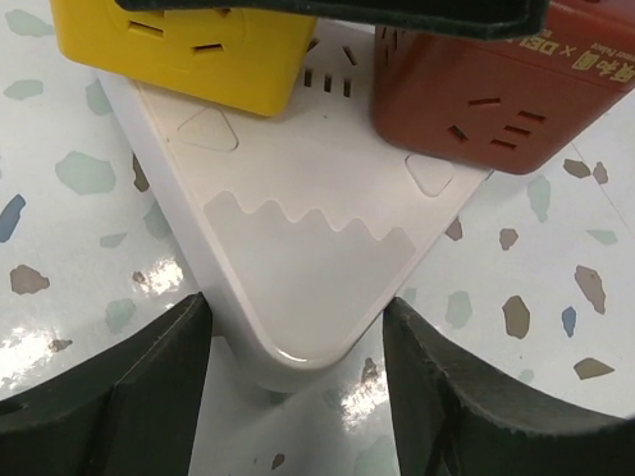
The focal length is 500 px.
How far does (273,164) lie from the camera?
13.3 cm

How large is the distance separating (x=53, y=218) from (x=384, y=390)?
0.399ft

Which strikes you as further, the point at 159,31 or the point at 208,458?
the point at 208,458

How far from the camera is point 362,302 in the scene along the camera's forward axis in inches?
4.96

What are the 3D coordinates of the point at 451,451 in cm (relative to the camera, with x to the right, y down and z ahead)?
(2.0, 3.2, 7.5)

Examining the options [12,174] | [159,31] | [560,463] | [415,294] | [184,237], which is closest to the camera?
[560,463]

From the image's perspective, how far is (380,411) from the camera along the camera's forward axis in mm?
169

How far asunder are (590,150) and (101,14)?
20.3cm

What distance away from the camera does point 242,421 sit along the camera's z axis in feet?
0.52

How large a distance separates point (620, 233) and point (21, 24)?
0.25 metres

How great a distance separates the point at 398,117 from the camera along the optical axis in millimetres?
136

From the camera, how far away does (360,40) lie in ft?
0.52

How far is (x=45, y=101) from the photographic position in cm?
16.3

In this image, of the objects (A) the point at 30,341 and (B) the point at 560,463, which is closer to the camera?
(B) the point at 560,463

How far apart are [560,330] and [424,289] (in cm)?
5.9

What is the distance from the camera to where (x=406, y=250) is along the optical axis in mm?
135

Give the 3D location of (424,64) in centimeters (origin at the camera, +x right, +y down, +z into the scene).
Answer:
(2.6, -4.3, 12.2)

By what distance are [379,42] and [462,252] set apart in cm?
8.5

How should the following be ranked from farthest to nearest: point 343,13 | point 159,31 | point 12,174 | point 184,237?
point 12,174 > point 184,237 > point 159,31 > point 343,13

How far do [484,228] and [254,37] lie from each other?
12.5 cm

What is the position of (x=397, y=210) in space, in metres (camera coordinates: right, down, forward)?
(0.022, -0.008, 0.139)

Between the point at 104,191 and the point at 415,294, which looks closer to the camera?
the point at 104,191

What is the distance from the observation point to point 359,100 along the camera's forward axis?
149 millimetres
